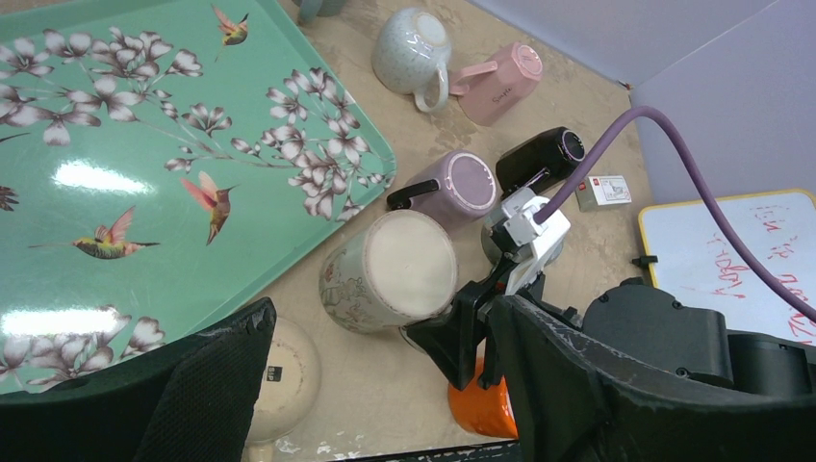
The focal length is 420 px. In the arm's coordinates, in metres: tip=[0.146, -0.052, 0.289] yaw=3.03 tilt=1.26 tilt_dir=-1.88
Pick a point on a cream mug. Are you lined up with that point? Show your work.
Cream mug: at (290, 382)
Going straight down, the gripper lands at: (244, 359)
Error right in the picture ≈ 0.019 m
Error up in the picture ≈ -0.021 m
Picture right, in the arm's axes = (cos(yaw), sin(yaw)) = (cos(3.03), sin(3.03)) = (-0.994, 0.111)
Picture up, in the arm's axes = (-sin(yaw), cos(yaw)) = (-0.111, -0.994)
Move = error right · picture right + error up · picture up = 0.019 · (-0.994, 0.111) + (-0.021) · (-0.111, -0.994) = (-0.017, 0.023) m
New position = tip + move = (0.146, -0.052) + (-0.017, 0.023) = (0.129, -0.029) m
Distance to move = √((-0.017)² + 0.023²) = 0.029 m
Lined up (within 0.02 m)? 0.029 ≥ 0.02, so no
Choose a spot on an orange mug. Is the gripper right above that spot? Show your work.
Orange mug: at (480, 406)
Going straight down, the gripper lands at: (244, 359)
Error right in the picture ≈ 0.232 m
Error up in the picture ≈ -0.040 m
Picture right, in the arm's axes = (cos(yaw), sin(yaw)) = (cos(3.03), sin(3.03)) = (-0.994, 0.111)
Picture up, in the arm's axes = (-sin(yaw), cos(yaw)) = (-0.111, -0.994)
Move = error right · picture right + error up · picture up = 0.232 · (-0.994, 0.111) + (-0.040) · (-0.111, -0.994) = (-0.226, 0.066) m
New position = tip + move = (0.146, -0.052) + (-0.226, 0.066) = (-0.080, 0.014) m
Distance to move = √((-0.226)² + 0.066²) = 0.235 m
Lined up (within 0.02 m)? 0.235 ≥ 0.02, so no
